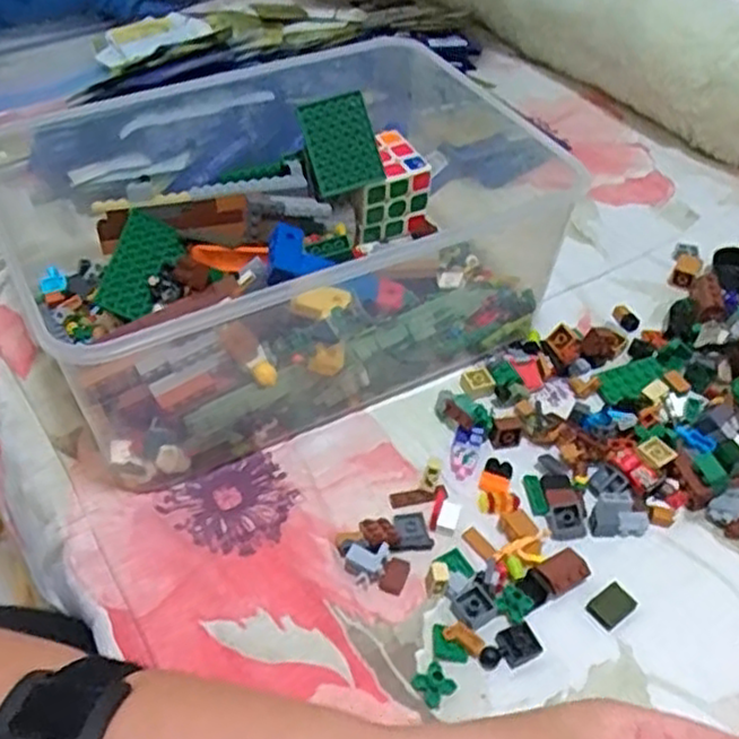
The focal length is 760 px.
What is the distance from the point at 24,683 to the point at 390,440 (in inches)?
9.36

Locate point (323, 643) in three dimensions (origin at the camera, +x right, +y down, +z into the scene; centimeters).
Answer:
(-2.2, 12.9, 35.7)

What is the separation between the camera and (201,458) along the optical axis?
42.6 cm

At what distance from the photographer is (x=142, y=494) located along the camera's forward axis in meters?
0.416

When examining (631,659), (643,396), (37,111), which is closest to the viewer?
(631,659)

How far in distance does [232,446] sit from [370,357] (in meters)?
0.097

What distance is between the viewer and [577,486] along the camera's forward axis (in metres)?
0.422

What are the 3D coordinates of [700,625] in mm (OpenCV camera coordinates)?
(159, 123, 363)

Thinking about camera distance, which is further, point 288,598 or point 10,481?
point 10,481

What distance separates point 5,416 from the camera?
0.459m

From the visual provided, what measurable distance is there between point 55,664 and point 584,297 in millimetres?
417

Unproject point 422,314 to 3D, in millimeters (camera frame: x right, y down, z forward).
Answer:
(33, -35, 478)

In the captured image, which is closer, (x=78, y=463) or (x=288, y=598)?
(x=288, y=598)

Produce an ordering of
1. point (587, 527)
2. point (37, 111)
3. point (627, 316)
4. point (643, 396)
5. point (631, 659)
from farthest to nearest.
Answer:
point (37, 111) → point (627, 316) → point (643, 396) → point (587, 527) → point (631, 659)

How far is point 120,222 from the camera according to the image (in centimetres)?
51.5

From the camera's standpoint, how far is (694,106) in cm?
62.4

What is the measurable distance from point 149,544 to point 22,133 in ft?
1.494

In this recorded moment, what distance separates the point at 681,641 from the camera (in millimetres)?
357

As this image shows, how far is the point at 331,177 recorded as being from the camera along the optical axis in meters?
0.527

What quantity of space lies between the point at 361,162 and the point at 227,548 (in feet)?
0.926

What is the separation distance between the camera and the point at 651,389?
0.461 metres

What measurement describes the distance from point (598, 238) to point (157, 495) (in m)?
0.375
